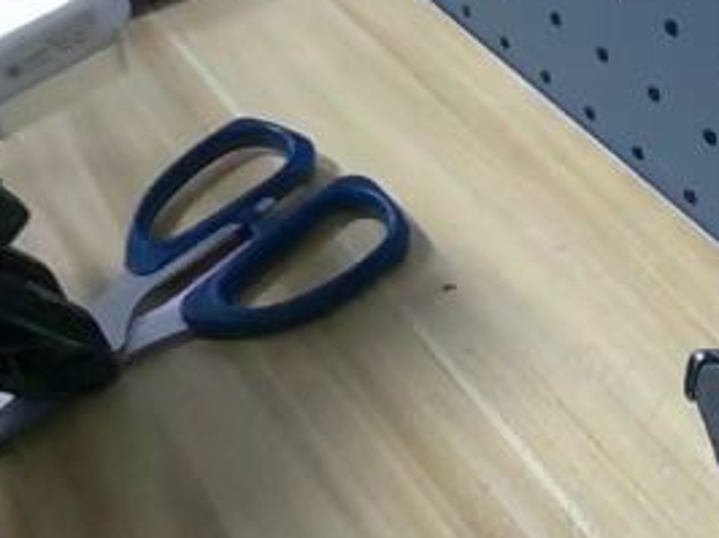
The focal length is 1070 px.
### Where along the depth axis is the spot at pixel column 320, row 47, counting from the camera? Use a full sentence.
The estimated depth of the spot at pixel column 320, row 47 from the camera is 417 millimeters.

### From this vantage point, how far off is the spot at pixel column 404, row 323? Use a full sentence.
The spot at pixel column 404, row 323 sits 328 millimeters from the camera.

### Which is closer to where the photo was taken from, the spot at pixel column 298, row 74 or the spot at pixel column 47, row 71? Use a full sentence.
The nearer to the camera, of the spot at pixel column 298, row 74 and the spot at pixel column 47, row 71, is the spot at pixel column 47, row 71.

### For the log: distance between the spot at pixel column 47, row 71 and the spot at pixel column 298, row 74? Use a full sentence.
Taking depth into account, the spot at pixel column 47, row 71 and the spot at pixel column 298, row 74 are 180 millimeters apart.

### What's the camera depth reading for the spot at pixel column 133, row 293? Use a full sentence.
The camera depth at the spot at pixel column 133, row 293 is 329 millimeters.

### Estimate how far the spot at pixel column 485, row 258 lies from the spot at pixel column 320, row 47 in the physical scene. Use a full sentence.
The spot at pixel column 320, row 47 and the spot at pixel column 485, row 258 sit about 122 millimeters from each other.

